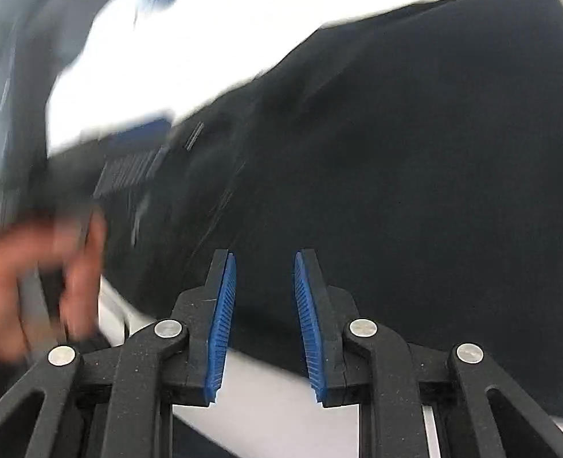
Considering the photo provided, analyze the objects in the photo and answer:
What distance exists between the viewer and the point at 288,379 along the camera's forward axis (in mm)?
181

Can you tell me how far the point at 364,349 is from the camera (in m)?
0.074

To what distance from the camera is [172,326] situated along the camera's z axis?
7.8 cm

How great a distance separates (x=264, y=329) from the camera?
0.199 m

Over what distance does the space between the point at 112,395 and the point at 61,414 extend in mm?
11

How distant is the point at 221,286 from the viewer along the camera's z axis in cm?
9.9

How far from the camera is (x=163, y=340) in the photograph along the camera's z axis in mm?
73

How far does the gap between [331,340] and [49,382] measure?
62mm

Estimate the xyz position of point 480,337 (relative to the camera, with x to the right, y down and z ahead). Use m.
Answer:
(0.084, 0.049, 0.129)

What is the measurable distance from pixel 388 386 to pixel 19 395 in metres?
0.073

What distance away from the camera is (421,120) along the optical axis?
16.9cm

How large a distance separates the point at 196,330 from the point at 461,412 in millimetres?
62

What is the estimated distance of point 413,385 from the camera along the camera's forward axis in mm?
62

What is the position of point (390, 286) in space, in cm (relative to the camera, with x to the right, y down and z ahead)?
(5.1, 2.8, 16.0)

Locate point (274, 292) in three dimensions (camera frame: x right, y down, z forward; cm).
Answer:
(-0.4, 3.6, 19.9)

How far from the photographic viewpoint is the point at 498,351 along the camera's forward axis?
122 millimetres

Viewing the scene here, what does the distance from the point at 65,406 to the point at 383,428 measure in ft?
0.189
